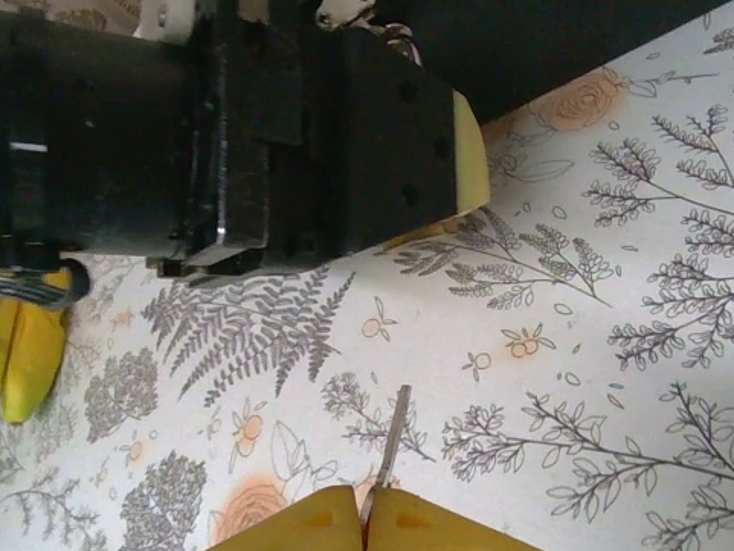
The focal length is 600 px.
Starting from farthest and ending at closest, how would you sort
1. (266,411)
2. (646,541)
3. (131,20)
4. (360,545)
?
(131,20), (266,411), (646,541), (360,545)

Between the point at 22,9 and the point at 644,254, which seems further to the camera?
the point at 22,9

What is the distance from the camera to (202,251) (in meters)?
0.133

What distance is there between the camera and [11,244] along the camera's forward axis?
0.131m

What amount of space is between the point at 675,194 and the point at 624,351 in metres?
0.053

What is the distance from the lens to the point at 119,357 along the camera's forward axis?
33.9 cm

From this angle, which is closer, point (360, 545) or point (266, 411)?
point (360, 545)

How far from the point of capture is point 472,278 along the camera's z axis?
8.53 inches

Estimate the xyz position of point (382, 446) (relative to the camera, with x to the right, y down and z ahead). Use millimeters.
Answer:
(5, 59, 205)

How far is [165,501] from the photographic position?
0.850 ft

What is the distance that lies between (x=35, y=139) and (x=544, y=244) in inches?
6.08

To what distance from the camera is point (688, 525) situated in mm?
143

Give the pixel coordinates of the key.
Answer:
[392,434]

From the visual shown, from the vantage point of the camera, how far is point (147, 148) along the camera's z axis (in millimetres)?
131

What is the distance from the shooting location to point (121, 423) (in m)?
0.307

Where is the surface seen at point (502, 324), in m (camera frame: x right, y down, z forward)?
(0.045, 0.016, 0.200)

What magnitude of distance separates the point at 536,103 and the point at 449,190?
0.096 meters

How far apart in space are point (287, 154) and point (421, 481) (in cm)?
11.2
